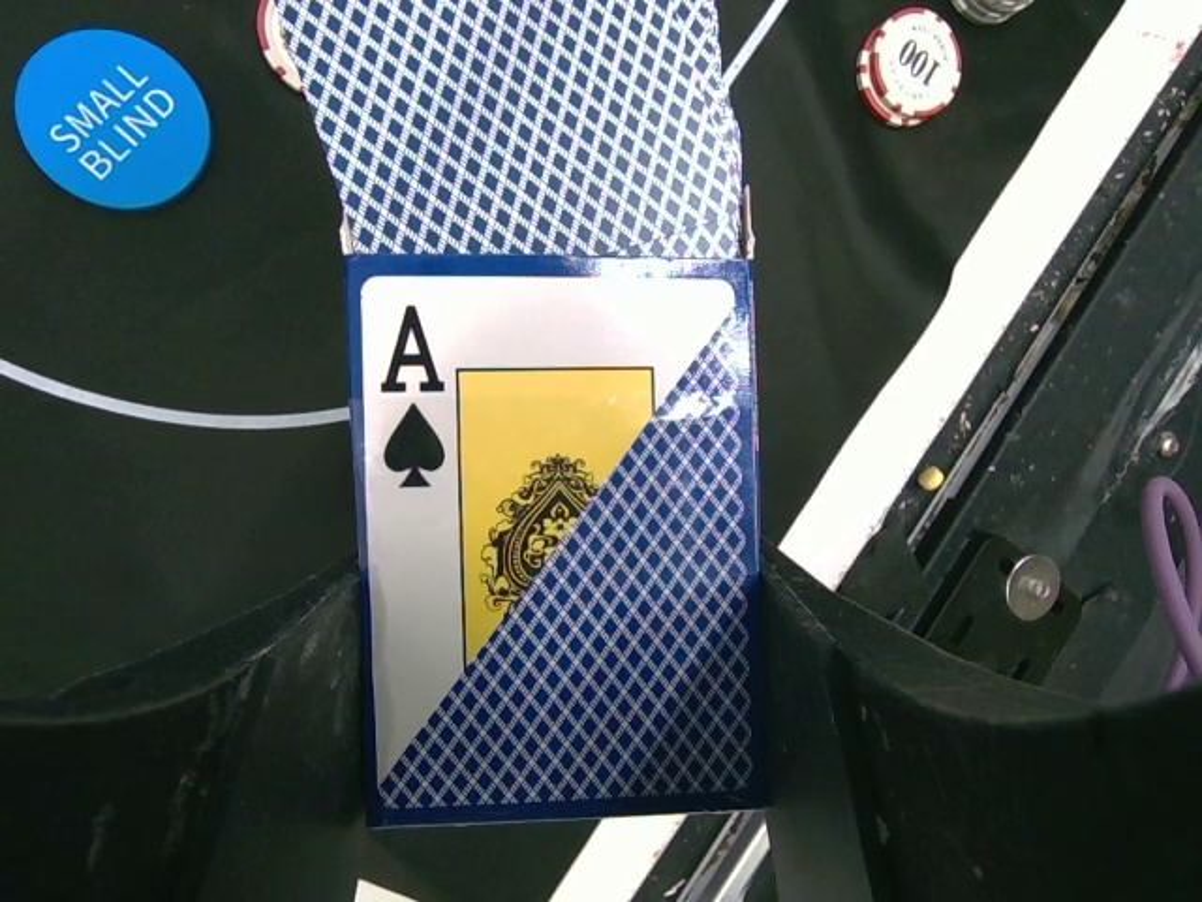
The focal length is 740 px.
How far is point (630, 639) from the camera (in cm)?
11.6
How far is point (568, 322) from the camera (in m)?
0.116
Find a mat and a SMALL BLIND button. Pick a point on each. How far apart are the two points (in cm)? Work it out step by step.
Mat: at (151, 508), depth: about 23.4 cm
SMALL BLIND button: at (113, 117), depth: about 21.5 cm
Offset in the image plane: about 11.7 cm
Depth offset = 23.4 - 21.5 = 1.9 cm
Distance = sqrt(offset in the image plane^2 + depth offset^2) = sqrt(11.7^2 + 1.9^2) = 11.9 cm
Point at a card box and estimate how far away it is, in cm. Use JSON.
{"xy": [564, 470], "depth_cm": 11.5}
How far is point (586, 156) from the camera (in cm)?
11.8
